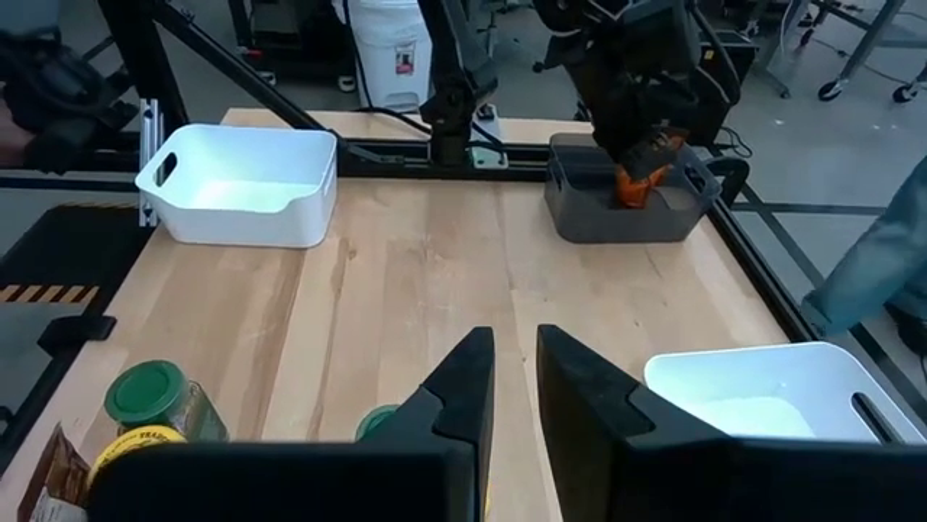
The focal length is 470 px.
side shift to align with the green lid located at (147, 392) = left 22cm
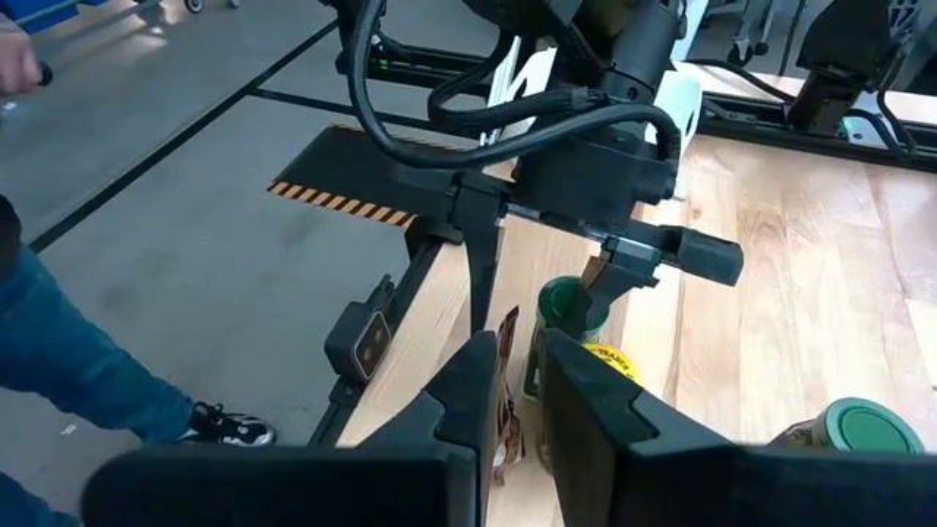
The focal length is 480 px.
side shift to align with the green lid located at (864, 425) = right 19cm
